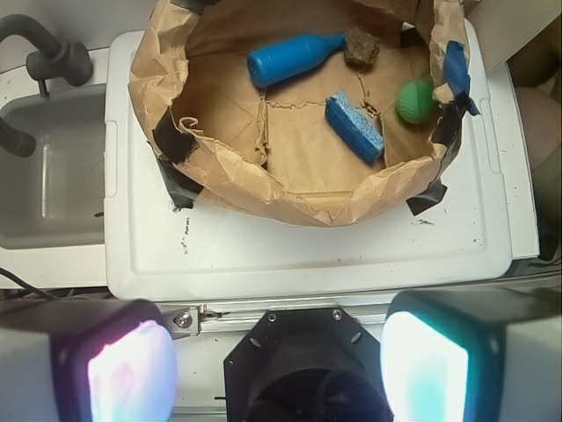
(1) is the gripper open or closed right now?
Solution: it's open, with the two glowing fingers spread well apart.
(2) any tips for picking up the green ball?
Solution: close the fingers gently around its sides so it doesn't roll away or get squashed.
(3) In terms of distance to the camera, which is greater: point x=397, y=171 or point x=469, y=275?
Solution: point x=469, y=275
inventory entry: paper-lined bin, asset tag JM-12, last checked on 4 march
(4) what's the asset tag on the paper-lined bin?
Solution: the asset tag is JM-12.
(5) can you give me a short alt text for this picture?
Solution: a top-down view of a brown paper-lined container with a few small items inside, sitting on a white plastic lid next to a sink.
